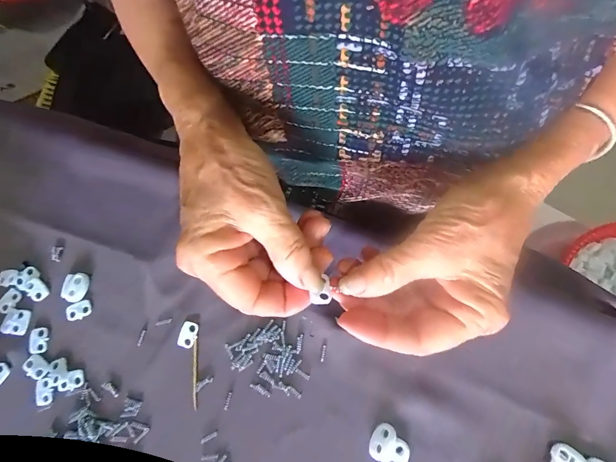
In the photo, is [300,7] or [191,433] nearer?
[300,7]

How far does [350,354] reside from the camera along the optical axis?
26.9 cm

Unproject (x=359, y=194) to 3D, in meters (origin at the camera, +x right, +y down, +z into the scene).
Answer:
(0.043, -0.031, 0.299)

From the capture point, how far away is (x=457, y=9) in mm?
145

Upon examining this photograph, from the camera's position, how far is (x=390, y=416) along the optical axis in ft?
0.85

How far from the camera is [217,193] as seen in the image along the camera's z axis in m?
0.18

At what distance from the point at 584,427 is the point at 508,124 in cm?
21.3

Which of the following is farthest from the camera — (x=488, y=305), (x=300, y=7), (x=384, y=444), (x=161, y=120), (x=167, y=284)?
(x=161, y=120)

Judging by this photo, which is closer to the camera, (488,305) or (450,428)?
(488,305)

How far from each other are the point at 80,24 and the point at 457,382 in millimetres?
823

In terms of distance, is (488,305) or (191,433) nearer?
(488,305)

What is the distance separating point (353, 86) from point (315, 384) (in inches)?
7.97

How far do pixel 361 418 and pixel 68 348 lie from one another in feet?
0.73

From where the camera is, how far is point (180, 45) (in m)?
0.23

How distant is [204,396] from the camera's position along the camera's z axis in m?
0.27

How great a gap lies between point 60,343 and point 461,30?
330mm

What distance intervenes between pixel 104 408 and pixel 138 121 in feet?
1.59

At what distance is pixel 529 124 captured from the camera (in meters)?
0.20

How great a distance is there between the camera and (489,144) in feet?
0.67

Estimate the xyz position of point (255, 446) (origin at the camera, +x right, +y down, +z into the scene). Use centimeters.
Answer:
(-3.6, 14.7, 25.7)

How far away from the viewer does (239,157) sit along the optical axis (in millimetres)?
191

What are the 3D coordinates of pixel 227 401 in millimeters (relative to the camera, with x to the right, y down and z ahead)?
(-57, 121, 264)

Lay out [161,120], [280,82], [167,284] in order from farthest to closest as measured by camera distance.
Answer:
[161,120], [167,284], [280,82]
